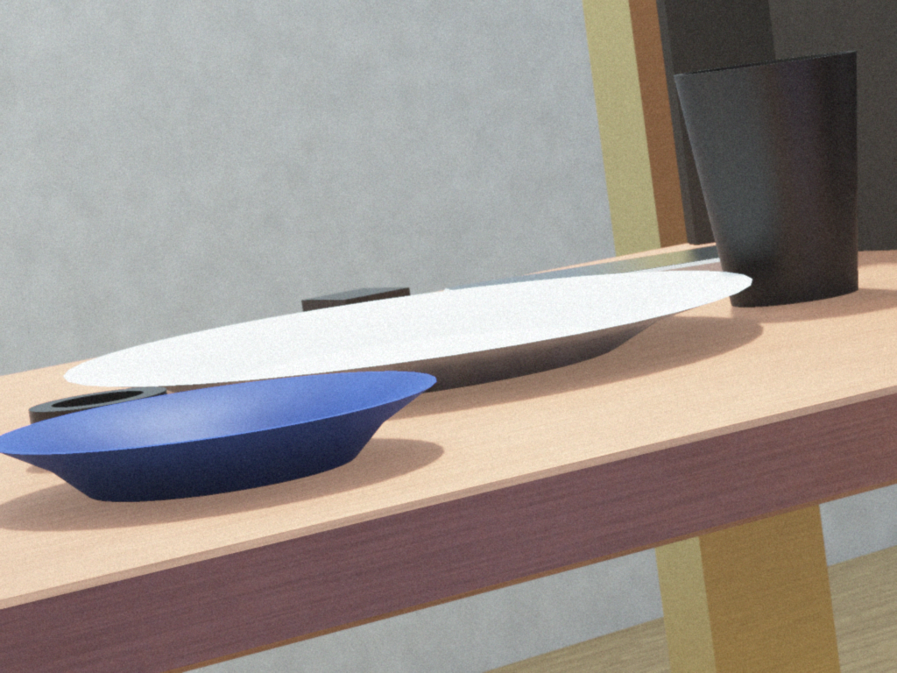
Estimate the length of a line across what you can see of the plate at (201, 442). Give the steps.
True size ≈ 10.8 cm
Endpoints: (36, 466), (394, 415)
Size in pixels = √((394 − 36)² + (466 − 415)²) = 362 px
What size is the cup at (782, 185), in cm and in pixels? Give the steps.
True size ≈ 9.8 cm
Endpoints: (764, 62), (799, 302)
Size in pixels = √((799 − 764)² + (302 − 62)²) = 243 px
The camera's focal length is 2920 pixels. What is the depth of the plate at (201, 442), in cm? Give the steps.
Depth = focal length × true size / size in pixels = 2920 × 10.8 / 362 = 87.1 cm
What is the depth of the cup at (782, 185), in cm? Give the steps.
Depth = focal length × true size / size in pixels = 2920 × 9.8 / 243 = 117.8 cm
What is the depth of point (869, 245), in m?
1.371
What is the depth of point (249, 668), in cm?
472.8
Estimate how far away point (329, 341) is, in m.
1.211
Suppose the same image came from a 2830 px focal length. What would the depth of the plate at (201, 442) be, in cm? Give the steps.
Depth = focal length × true size / size in pixels = 2830 × 10.8 / 362 = 84.4 cm
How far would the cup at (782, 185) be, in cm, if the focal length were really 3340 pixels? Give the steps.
Depth = focal length × true size / size in pixels = 3340 × 9.8 / 243 = 134.7 cm
